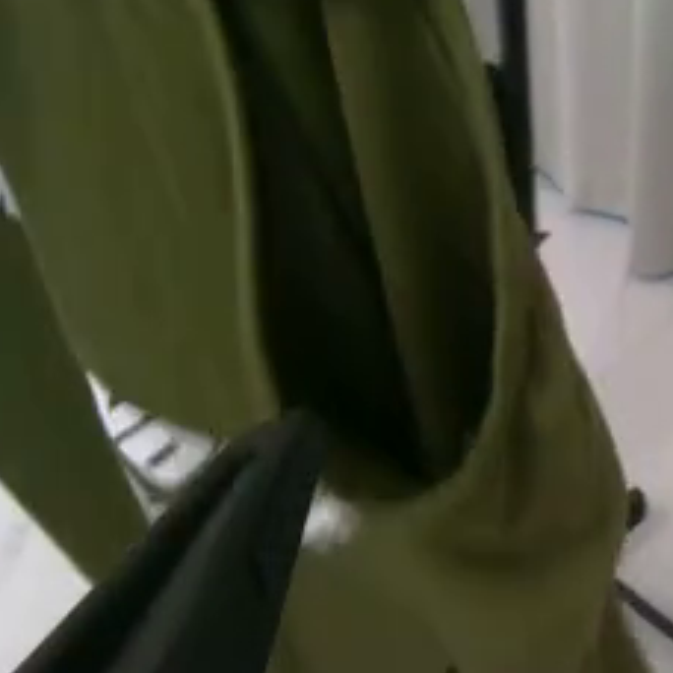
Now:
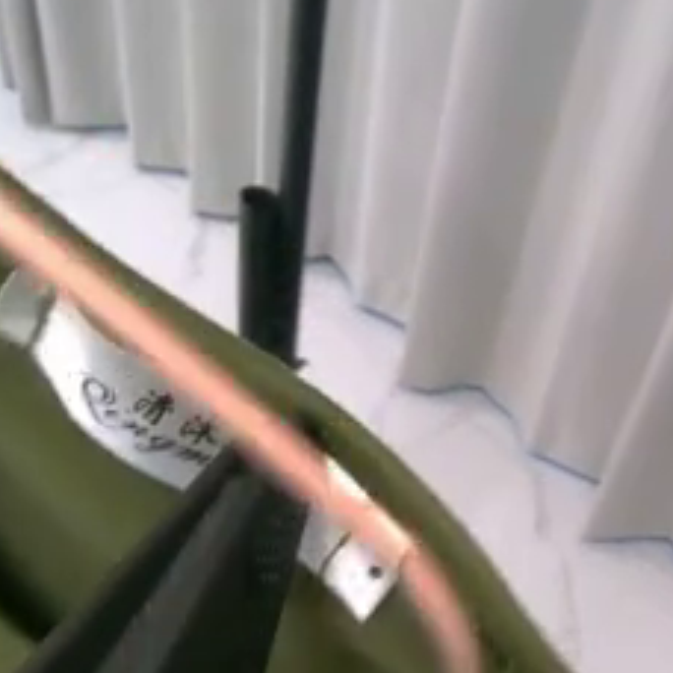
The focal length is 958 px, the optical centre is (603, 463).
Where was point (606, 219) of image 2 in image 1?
out of view
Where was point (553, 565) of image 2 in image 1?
out of view
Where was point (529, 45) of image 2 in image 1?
out of view
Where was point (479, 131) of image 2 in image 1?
out of view
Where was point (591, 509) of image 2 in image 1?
out of view
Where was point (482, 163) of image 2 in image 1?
out of view
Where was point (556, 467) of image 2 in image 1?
out of view
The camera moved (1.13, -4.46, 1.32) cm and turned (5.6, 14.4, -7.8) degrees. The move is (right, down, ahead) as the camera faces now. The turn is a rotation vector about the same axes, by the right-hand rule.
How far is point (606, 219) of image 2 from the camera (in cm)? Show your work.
Match in image 1: out of view, so can't triangulate
Depth by eye ~ 124.9 cm
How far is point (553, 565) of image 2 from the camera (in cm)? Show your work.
Match in image 1: out of view, so can't triangulate
Depth by eye ~ 142.2 cm
